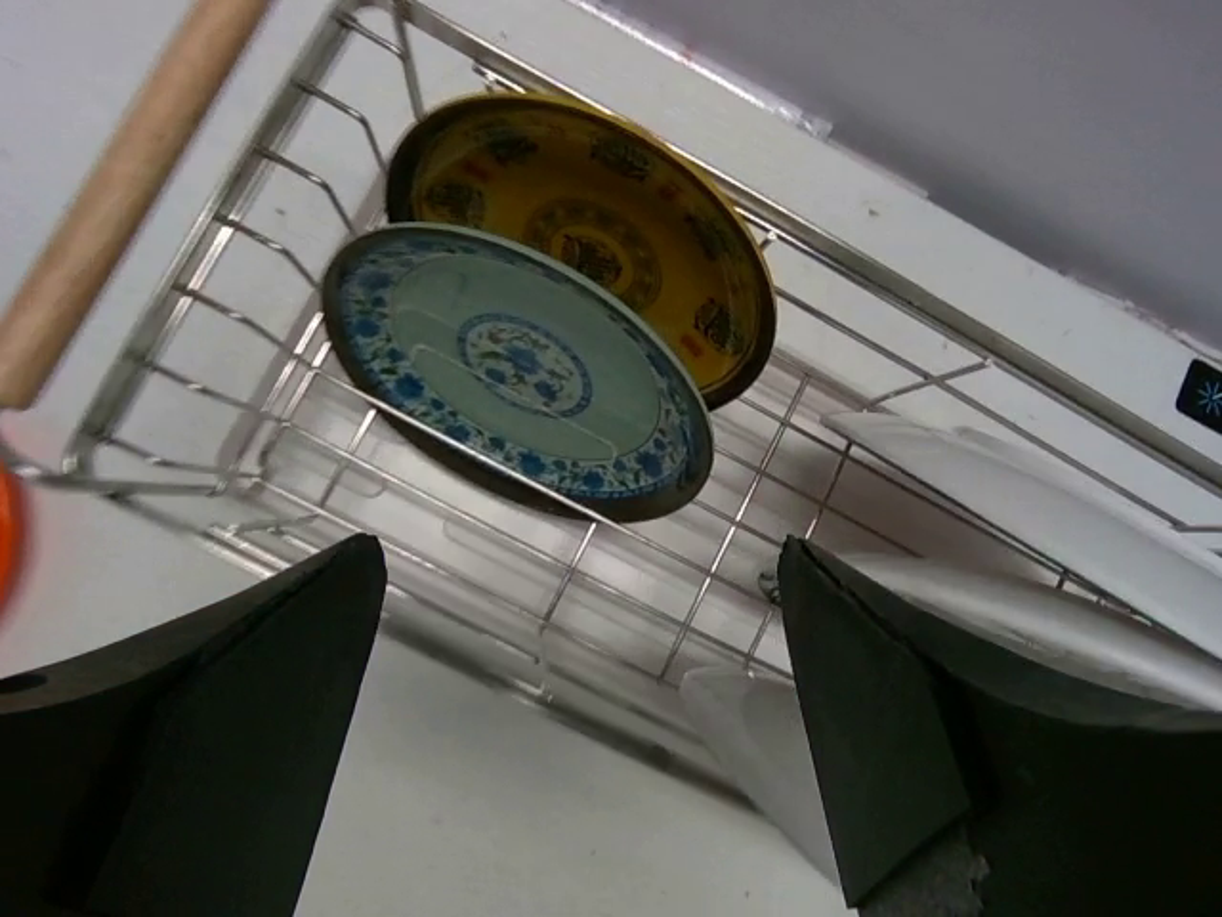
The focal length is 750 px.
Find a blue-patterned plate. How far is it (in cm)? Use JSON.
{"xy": [461, 325], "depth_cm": 26.6}
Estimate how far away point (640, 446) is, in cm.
28.5
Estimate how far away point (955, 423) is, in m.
0.40
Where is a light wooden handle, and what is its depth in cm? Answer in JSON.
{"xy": [58, 295], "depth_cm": 17.6}
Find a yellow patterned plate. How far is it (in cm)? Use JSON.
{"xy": [566, 180], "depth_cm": 24.9}
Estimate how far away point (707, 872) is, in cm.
37.1
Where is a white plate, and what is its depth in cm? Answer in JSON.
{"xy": [1152, 568], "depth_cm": 18.2}
